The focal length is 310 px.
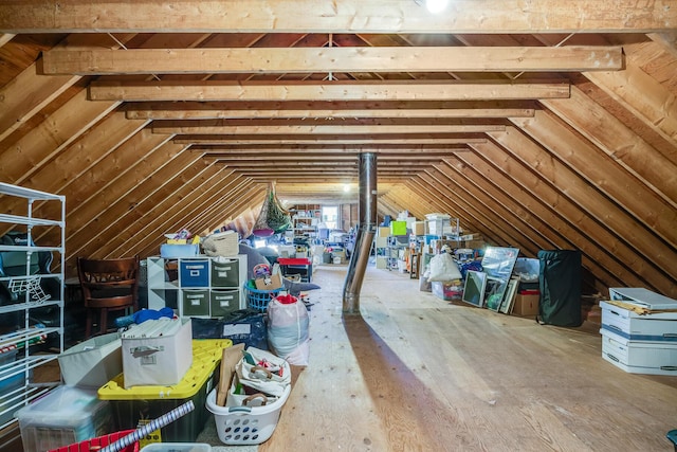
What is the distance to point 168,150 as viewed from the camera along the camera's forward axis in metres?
3.37

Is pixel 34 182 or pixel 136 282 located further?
pixel 136 282

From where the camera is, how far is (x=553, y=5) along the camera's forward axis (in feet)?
4.90

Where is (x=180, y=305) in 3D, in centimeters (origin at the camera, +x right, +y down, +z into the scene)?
(-170, 85, 337)

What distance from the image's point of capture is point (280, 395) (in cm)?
180

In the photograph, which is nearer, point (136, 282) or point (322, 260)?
point (136, 282)

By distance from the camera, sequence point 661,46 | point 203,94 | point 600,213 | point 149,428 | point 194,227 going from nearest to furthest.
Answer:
point 149,428 → point 661,46 → point 203,94 → point 600,213 → point 194,227

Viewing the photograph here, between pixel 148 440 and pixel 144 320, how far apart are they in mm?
886

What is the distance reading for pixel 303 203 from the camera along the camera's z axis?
1189 cm

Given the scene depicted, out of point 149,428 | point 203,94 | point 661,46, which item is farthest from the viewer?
point 203,94

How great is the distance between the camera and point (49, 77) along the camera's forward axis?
1.94m

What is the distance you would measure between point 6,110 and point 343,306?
3.60m

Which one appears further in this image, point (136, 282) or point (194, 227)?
point (194, 227)

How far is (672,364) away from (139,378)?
3.84 m

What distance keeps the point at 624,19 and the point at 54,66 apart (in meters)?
3.01

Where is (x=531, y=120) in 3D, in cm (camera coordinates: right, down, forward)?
(165, -90, 267)

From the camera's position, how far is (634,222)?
9.57ft

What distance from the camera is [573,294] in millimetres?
3727

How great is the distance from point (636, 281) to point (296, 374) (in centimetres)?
395

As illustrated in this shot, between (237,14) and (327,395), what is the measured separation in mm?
2344

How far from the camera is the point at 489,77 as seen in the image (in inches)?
104

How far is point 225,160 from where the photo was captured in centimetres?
436

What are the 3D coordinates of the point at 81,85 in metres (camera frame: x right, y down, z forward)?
(-1.80, -0.99, 2.20)
